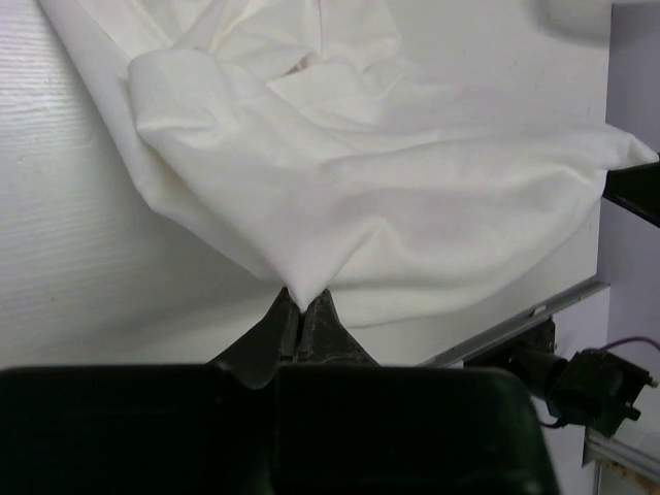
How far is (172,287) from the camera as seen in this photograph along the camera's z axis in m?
0.30

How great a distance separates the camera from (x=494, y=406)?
0.105ft

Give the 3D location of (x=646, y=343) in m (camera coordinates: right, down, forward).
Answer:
(0.548, 0.156, 0.677)

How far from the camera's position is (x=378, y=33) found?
34.7 centimetres

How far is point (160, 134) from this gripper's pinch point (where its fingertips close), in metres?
0.11

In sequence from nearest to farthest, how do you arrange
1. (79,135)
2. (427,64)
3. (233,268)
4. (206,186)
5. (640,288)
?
1. (206,186)
2. (79,135)
3. (233,268)
4. (427,64)
5. (640,288)

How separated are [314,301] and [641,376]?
48.9 centimetres

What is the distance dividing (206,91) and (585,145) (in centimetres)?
20.1

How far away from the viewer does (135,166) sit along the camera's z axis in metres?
0.20

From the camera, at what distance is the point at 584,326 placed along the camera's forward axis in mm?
677

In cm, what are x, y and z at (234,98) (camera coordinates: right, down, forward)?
(-4.8, -8.3, 21.9)

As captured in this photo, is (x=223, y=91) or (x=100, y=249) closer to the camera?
(x=223, y=91)

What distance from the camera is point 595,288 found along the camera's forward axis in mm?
689

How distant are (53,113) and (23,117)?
15 millimetres

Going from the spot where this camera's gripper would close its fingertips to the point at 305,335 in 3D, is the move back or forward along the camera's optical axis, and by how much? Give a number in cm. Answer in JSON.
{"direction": "back", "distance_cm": 5.2}

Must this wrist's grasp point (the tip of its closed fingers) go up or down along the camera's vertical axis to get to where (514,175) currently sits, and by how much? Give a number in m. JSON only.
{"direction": "up", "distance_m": 0.055}

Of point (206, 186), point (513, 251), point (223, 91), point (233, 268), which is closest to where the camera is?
point (206, 186)

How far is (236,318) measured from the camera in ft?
1.09

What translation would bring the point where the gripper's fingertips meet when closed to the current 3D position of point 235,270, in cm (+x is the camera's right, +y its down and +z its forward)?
(-6.4, -0.1, 17.6)

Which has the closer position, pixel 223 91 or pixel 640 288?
pixel 223 91

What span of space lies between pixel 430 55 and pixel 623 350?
0.64 m

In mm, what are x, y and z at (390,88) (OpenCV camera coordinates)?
(56, -135, 334)

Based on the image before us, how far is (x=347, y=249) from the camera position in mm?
139

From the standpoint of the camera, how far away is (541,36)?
0.50 metres

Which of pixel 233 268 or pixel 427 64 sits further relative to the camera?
pixel 427 64

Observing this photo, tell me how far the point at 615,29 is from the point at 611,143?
0.56 metres

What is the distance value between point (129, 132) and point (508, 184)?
0.20 metres
